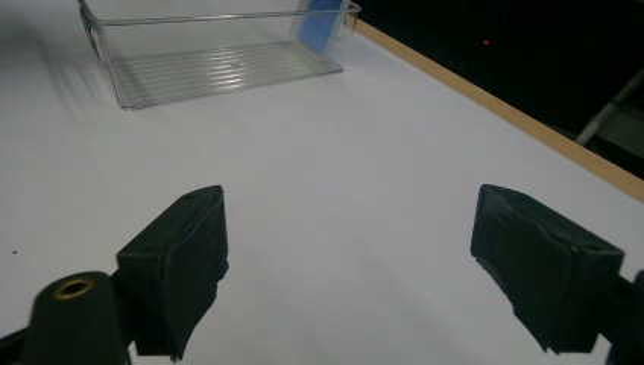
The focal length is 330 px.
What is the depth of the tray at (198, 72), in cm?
34.7
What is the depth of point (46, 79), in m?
0.293
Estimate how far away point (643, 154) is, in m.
1.323
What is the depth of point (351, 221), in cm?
23.7
